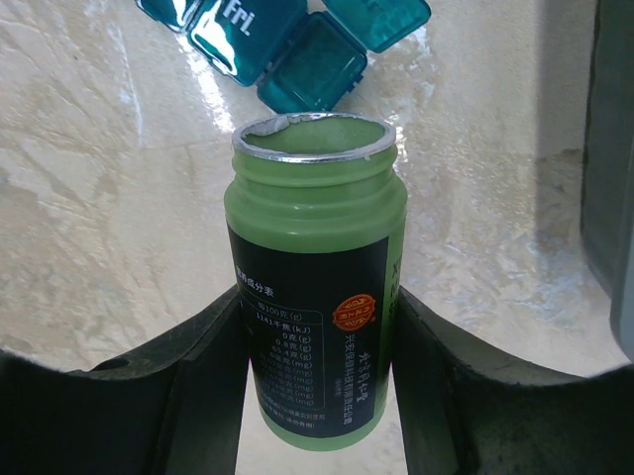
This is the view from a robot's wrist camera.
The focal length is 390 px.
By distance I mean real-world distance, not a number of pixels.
What's the distance between point x=243, y=93 and point x=533, y=232?

0.16 m

What's the distance between point x=287, y=31 and point x=470, y=225?

0.13 m

What's the distance between point x=370, y=320 and point x=141, y=237?

0.15 m

Quick one: depth of point x=243, y=93?

0.17 m

